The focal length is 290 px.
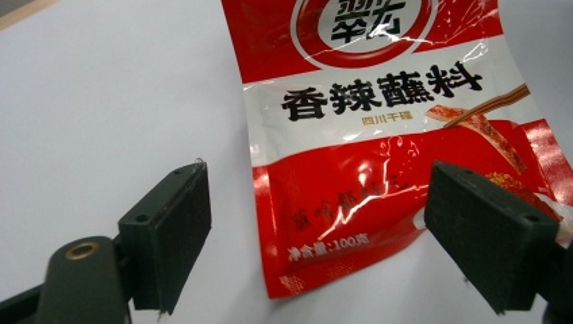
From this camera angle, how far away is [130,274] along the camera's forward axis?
0.213 ft

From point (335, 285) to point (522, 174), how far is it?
0.101m

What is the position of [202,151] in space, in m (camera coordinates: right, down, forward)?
(-0.054, -0.007, 0.187)

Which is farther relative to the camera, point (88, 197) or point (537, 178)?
point (88, 197)

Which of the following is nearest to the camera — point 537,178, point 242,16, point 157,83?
point 537,178

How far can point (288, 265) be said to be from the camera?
132mm

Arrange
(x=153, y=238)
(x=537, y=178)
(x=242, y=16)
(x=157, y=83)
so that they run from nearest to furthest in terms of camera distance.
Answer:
(x=153, y=238) < (x=537, y=178) < (x=242, y=16) < (x=157, y=83)

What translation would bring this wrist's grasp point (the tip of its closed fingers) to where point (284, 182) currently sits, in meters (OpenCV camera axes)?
(-0.011, 0.003, 0.035)

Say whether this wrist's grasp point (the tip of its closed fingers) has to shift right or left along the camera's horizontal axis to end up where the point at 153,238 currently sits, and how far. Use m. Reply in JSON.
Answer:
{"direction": "left", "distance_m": 0.039}

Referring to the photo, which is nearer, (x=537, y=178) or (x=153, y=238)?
(x=153, y=238)

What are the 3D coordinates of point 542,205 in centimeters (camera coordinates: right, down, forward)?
(11.1, 1.9, 12.6)

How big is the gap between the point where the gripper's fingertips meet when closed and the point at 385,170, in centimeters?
4.7

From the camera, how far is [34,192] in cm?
18.0

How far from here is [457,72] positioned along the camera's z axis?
16.4cm

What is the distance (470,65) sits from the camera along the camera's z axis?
0.539 feet

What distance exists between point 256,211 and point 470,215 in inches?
4.47

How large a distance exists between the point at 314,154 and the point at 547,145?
114mm

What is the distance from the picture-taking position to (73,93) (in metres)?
0.231

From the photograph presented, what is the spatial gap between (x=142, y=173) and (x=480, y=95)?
0.199 meters

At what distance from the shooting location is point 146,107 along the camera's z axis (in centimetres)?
21.5

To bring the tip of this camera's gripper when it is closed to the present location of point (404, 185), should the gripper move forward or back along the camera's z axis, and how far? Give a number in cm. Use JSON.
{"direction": "forward", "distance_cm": 2.3}

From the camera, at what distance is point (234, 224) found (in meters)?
0.157

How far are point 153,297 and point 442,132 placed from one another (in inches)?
5.67

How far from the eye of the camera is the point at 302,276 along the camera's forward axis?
13.3 cm

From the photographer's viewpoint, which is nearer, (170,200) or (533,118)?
(170,200)

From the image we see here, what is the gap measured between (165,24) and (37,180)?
0.175m

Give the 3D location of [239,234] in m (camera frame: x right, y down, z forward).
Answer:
(-0.025, 0.038, 0.154)
